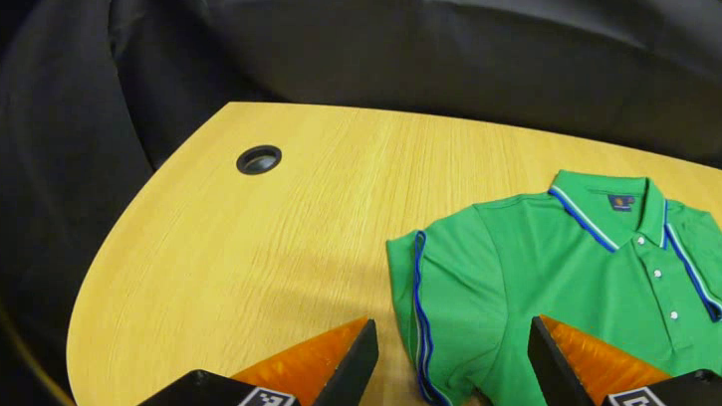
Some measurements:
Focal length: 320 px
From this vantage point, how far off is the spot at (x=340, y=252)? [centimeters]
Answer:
About 25.7 centimeters.
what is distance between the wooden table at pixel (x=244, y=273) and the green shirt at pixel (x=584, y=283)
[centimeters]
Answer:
Estimated: 28.0 centimeters.
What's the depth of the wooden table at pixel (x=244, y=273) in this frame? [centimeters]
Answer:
Around 24.6 centimeters.
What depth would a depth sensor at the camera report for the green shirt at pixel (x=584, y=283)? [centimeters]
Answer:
It's about 20.6 centimeters away.
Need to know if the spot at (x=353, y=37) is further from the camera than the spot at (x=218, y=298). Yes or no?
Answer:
yes
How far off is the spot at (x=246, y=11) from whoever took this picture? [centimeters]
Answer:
Approximately 34.1 centimeters.
